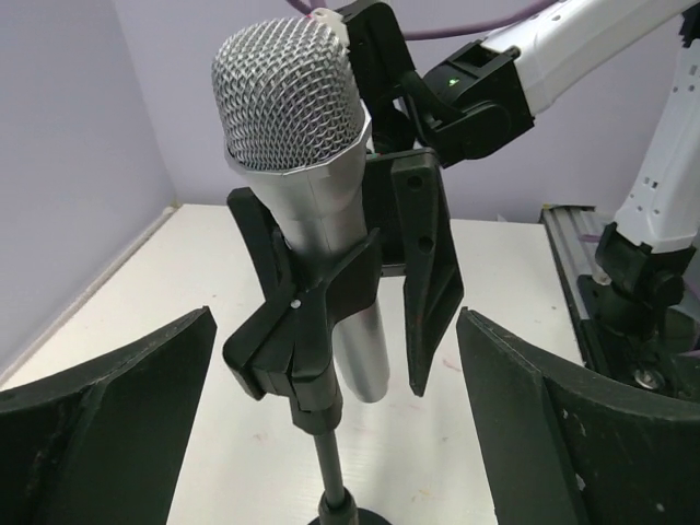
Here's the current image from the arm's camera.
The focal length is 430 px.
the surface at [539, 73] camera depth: 11.5 inches
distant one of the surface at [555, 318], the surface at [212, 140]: the surface at [212, 140]
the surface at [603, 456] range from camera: 2.5 inches
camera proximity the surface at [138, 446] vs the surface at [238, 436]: the surface at [138, 446]
